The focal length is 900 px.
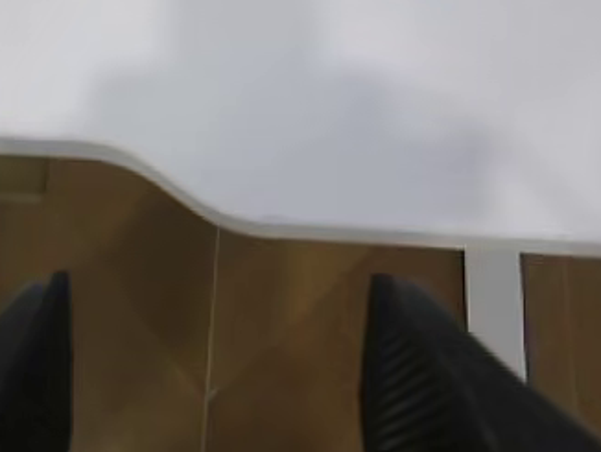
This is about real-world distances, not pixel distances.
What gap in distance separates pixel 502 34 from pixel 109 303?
0.83m

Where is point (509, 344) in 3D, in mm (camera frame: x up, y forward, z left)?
(-130, 1050, -231)

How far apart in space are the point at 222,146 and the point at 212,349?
0.80m

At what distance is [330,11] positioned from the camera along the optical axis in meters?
0.32

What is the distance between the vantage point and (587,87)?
31.9cm

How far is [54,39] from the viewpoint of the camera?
31.1 centimetres

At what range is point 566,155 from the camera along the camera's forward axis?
311mm

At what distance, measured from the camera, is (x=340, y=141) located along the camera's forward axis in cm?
30.8

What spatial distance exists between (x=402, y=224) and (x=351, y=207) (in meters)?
0.02

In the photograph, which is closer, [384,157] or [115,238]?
[384,157]

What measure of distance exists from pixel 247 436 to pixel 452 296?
282 mm

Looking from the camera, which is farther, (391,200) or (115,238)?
(115,238)

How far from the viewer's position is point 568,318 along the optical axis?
1.07m

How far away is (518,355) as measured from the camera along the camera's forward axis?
41.23 inches

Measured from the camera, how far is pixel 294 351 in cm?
108.9

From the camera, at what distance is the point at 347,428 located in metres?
1.06

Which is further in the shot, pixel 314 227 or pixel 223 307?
pixel 223 307

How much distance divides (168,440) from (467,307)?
1.212ft

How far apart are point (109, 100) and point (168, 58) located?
0.085 feet

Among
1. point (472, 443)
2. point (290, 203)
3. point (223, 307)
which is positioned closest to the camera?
point (472, 443)

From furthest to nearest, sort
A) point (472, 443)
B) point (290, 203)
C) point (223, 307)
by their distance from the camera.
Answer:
point (223, 307), point (290, 203), point (472, 443)

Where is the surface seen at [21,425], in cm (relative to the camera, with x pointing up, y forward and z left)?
(-2.0, 9.3, 2.9)

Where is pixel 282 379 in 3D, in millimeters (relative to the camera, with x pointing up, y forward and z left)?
(-177, 1076, 21)
